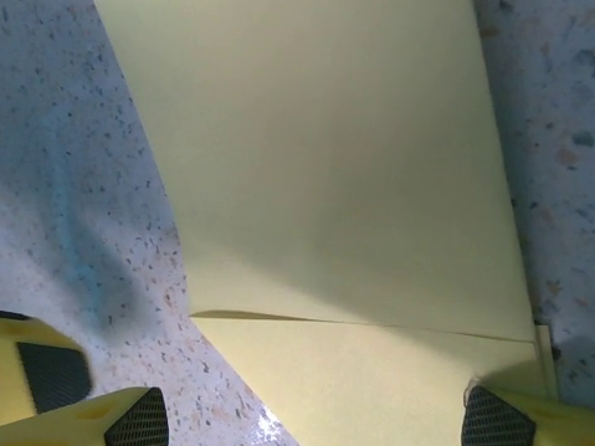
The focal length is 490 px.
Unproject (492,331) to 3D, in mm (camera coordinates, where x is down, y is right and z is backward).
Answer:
(19, 35, -86)

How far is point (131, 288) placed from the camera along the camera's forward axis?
174 mm

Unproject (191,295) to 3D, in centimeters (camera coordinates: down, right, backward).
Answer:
(2.2, -3.2, -14.6)

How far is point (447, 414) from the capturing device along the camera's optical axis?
0.096 meters

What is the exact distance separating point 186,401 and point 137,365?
0.099ft

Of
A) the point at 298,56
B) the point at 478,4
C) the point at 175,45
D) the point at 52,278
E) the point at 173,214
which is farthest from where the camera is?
the point at 52,278

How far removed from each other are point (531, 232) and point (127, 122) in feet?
0.394

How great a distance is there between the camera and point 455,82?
80mm

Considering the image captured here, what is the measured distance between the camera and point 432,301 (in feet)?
0.303

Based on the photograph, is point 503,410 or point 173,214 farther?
point 173,214

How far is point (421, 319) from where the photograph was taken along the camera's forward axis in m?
0.095

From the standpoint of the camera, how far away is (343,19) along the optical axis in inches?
3.55

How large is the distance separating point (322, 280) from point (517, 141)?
0.051 meters

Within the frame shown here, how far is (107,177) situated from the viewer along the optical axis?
16.7cm

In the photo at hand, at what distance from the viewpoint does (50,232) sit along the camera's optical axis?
0.692ft

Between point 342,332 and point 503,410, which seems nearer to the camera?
point 503,410

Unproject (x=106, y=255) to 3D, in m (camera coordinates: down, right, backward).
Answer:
(0.012, -0.070, -0.181)

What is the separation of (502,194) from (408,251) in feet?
0.070

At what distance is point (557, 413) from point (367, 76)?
66 mm

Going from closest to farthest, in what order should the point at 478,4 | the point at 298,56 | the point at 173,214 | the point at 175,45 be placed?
the point at 478,4 < the point at 298,56 < the point at 175,45 < the point at 173,214

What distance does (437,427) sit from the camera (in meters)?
0.098

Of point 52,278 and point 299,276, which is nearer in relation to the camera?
point 299,276

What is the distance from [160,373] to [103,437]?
0.355 feet
